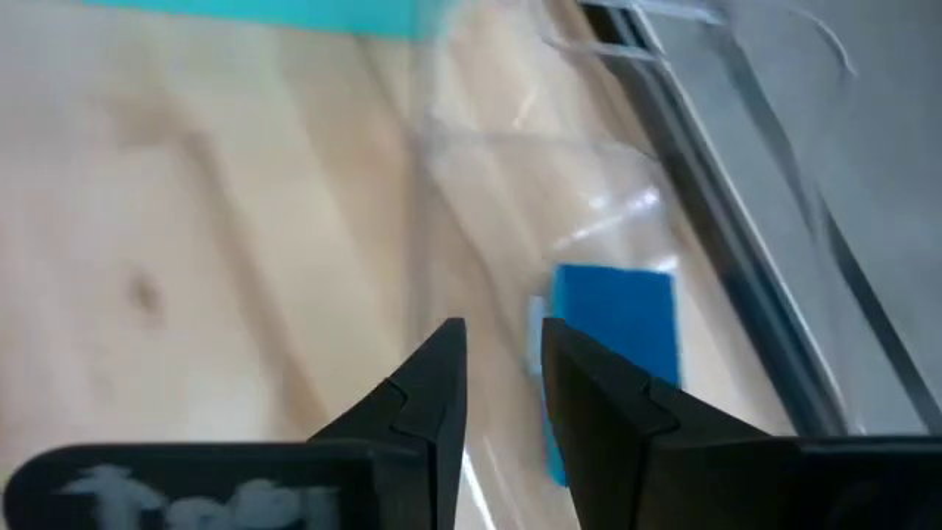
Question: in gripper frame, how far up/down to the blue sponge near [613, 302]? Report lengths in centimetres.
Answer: down by 3.9 centimetres

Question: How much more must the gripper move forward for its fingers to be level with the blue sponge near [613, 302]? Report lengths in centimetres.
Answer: 10.7 centimetres

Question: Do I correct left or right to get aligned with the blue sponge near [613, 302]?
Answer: right

